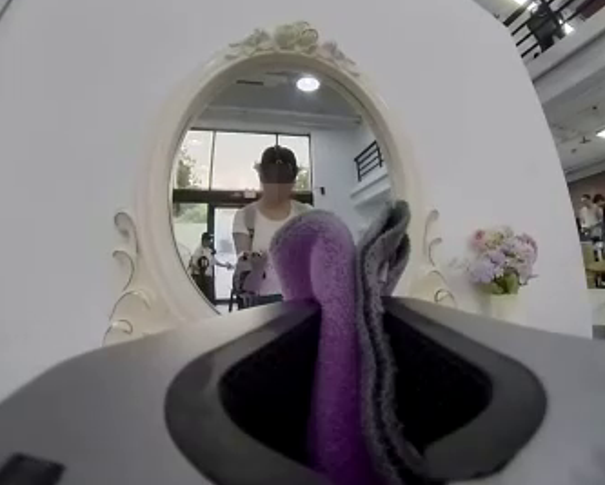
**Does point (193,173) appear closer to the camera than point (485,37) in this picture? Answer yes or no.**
yes

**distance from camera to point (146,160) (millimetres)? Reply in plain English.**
Looking through the camera, point (146,160) is about 445 millimeters away.

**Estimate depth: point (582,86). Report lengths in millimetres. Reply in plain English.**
The camera depth at point (582,86) is 1696 millimeters.

